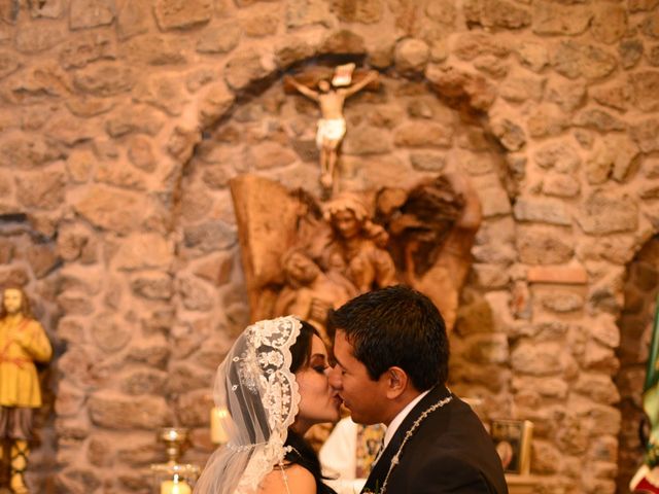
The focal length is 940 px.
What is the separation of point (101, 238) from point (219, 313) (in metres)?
0.78

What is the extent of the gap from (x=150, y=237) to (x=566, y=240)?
2263 mm

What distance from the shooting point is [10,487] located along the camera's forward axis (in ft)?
17.1

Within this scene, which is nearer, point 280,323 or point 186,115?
point 280,323

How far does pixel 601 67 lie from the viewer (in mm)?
5203

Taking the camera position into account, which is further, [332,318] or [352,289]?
[352,289]

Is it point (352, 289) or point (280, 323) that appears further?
point (352, 289)

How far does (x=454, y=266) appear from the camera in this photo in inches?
200

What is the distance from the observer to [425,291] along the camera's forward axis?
16.5ft

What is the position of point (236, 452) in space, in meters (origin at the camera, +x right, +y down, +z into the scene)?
(-0.24, 0.53, 2.44)

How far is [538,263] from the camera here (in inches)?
199

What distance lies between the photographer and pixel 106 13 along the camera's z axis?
17.7ft

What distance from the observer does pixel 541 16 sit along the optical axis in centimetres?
521

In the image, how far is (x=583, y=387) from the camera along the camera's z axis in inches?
197

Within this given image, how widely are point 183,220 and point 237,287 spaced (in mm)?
497

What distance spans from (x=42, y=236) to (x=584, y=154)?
316 centimetres

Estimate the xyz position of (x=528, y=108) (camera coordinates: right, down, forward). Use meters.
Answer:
(1.09, -0.76, 5.15)

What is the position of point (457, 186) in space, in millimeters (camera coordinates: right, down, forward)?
(676, -317, 4961)

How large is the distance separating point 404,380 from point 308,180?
3.35 m

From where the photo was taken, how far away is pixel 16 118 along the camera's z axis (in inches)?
217

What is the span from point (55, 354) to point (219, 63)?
1.95m
